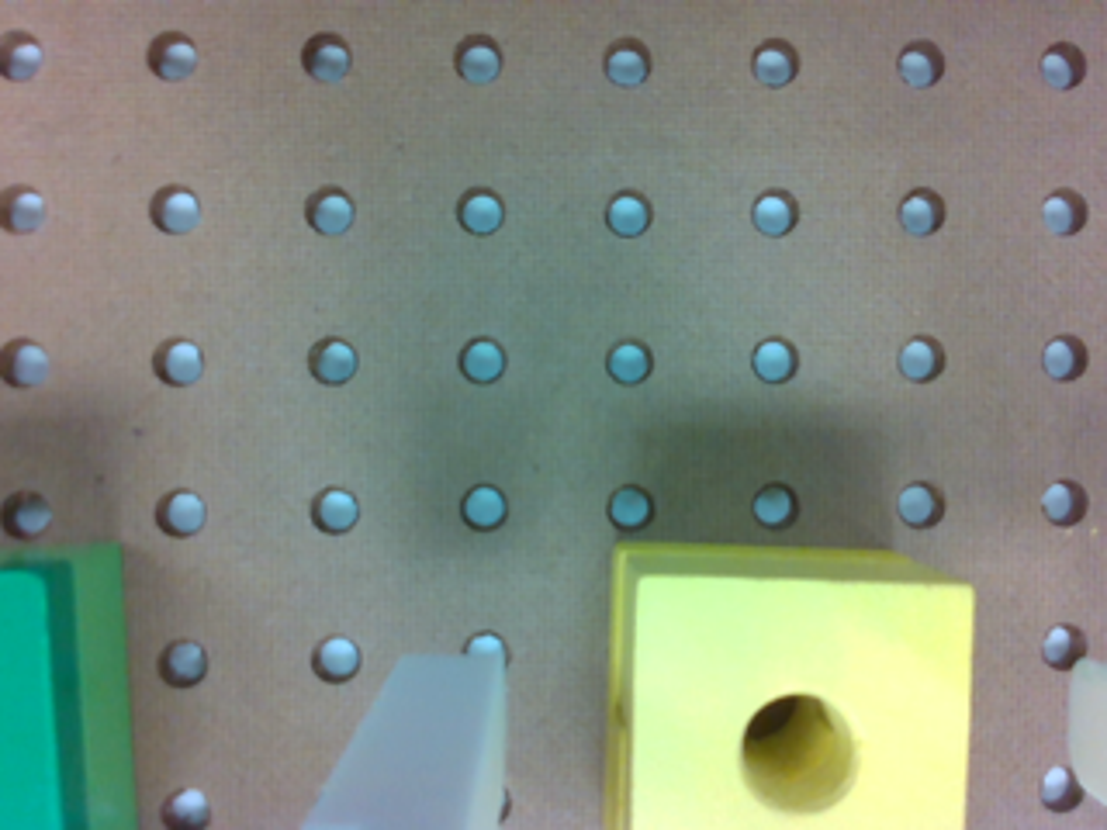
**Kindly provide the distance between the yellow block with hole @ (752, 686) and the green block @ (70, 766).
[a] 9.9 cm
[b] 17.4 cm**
a

